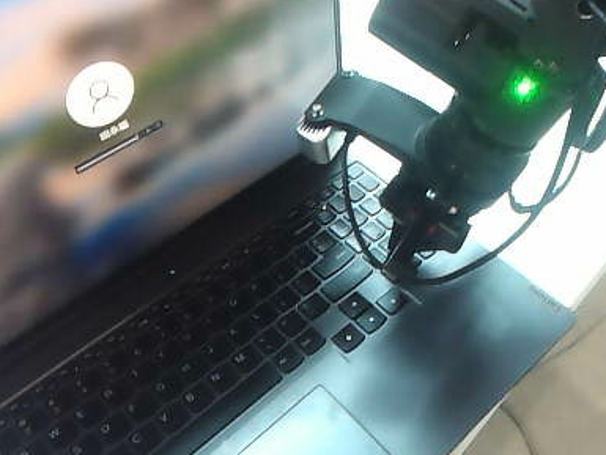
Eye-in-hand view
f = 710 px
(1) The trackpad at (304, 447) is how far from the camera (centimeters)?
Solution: 43.5
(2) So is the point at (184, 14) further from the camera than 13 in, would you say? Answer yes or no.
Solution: yes
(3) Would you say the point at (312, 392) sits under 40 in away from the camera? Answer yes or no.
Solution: yes
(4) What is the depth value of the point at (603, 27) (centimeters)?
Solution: 29.6
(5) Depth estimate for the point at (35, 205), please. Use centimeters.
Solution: 42.4
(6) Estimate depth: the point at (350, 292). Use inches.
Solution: 19.8
